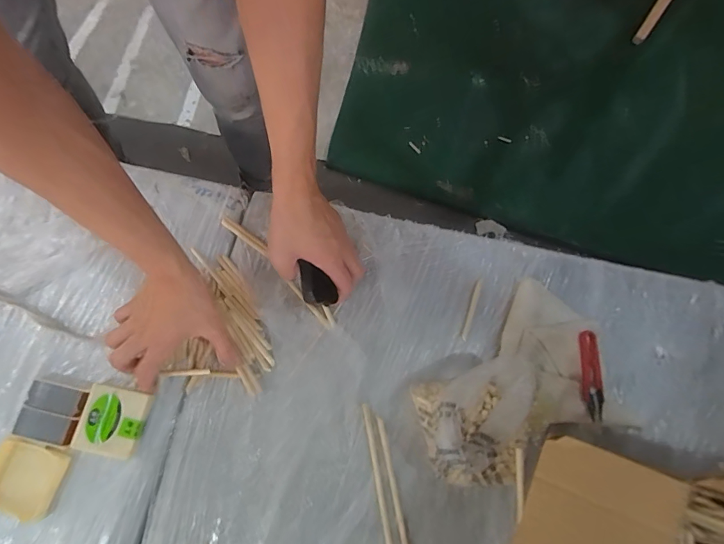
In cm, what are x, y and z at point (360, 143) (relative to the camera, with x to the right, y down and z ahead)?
(-0.5, -37.4, 120.0)

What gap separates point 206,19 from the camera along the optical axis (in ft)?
1.706

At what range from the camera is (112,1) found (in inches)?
51.76

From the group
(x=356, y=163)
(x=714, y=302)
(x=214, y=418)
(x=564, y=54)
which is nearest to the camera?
(x=214, y=418)

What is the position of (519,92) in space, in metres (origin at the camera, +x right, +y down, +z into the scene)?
(0.484, -0.551, 1.263)

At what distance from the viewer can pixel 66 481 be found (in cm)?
47.7

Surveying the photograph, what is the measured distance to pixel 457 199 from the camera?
3.674 feet

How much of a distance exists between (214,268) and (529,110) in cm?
109.8

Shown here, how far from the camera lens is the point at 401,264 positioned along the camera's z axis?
551 mm

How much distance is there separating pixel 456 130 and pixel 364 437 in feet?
3.205

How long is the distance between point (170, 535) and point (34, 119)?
1.433 feet

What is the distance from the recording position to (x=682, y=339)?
53.7cm

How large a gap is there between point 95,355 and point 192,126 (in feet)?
2.840

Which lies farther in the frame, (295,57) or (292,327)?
(292,327)

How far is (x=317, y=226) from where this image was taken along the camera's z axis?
450 millimetres

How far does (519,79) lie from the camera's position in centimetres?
127.9

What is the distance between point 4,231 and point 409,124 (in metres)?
0.978

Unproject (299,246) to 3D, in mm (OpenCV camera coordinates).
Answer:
(-67, -27, 442)

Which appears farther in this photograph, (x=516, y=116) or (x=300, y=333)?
(x=516, y=116)

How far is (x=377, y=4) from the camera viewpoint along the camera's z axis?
4.219 ft

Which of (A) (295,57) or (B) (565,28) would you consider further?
(B) (565,28)

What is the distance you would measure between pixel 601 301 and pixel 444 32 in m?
1.075

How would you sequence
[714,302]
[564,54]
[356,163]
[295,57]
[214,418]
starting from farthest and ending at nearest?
[564,54] → [356,163] → [714,302] → [214,418] → [295,57]
